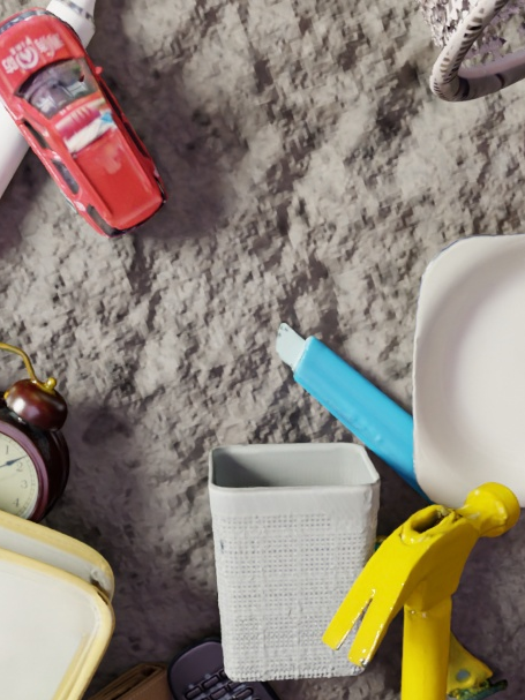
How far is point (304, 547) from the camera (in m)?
0.550
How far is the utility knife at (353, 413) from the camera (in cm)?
62.3
